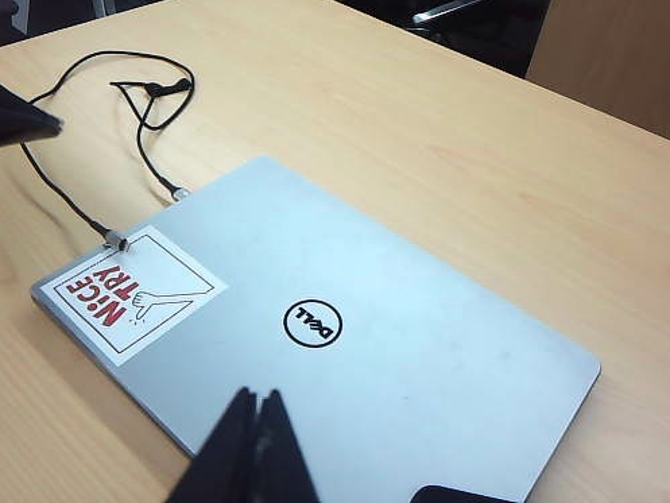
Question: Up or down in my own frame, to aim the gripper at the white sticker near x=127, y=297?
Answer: down

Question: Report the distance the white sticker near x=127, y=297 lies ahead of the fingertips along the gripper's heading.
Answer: approximately 9.9 in

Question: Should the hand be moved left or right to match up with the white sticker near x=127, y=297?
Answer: left

